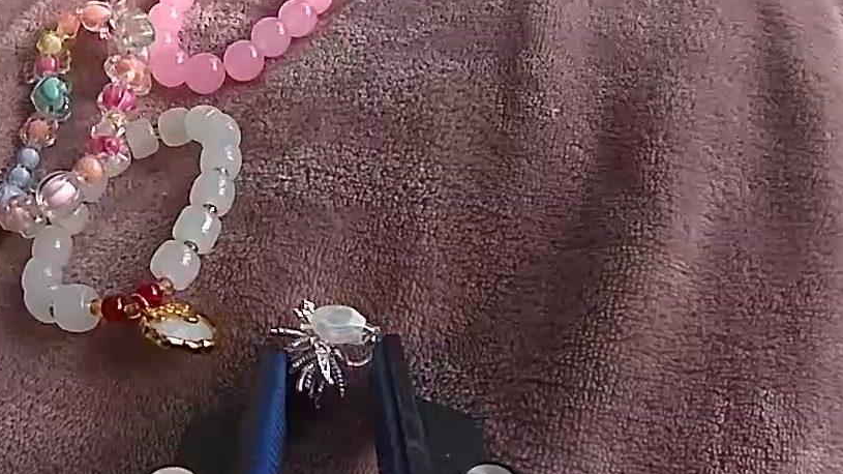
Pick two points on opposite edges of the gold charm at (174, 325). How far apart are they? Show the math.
Physical size ~ 1.7 cm
Edge pixels: (138, 319), (217, 333)
Size in pixels = sqrt((217 - 138)**2 + (333 - 319)**2) = 80 px
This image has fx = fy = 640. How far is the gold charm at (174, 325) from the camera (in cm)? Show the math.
Distance = focal length * physical size / size in pixels = 640 * 1.7 / 80 = 13.6 cm
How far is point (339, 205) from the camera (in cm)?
14.4
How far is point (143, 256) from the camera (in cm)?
14.4
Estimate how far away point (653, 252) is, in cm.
12.4
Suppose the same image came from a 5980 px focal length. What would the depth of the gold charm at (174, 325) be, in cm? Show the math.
Distance = focal length * physical size / size in pixels = 5980 * 1.7 / 80 = 127.1 cm
